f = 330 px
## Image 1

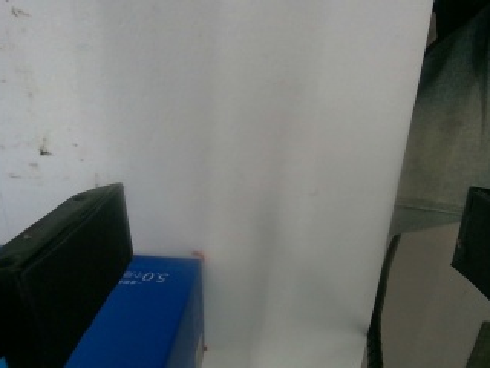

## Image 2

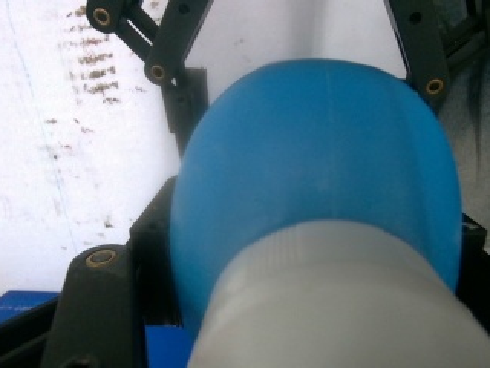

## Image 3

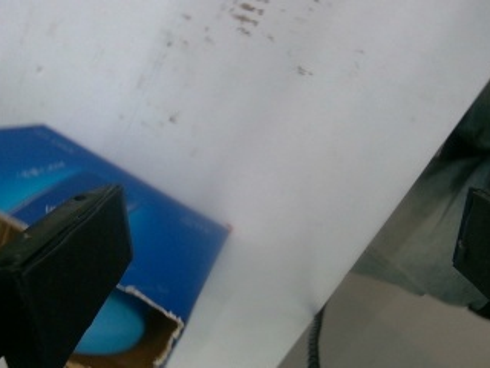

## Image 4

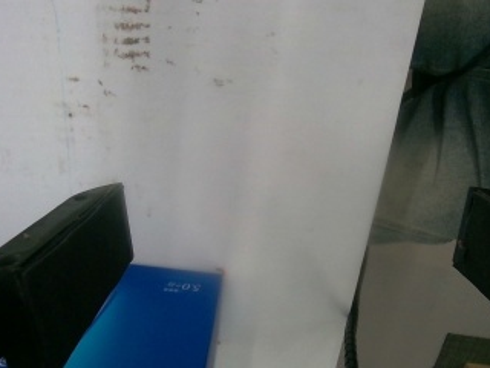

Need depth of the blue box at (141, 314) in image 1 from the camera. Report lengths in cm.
20.7
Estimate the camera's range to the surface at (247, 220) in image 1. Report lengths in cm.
25.1
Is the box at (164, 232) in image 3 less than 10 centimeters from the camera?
no
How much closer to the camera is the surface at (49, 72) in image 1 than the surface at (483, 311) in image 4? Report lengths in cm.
88.4
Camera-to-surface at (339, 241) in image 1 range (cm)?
25.2
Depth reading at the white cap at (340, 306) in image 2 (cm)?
5.2
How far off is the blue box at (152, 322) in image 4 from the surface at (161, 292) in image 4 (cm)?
4.0
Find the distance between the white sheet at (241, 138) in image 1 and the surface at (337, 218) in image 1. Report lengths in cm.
9.3
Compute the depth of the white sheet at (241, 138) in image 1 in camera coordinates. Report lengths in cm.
23.1
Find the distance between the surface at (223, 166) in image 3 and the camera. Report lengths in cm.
36.7
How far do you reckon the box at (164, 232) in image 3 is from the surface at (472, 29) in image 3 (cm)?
34.5
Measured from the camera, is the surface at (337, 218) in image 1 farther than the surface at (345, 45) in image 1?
yes
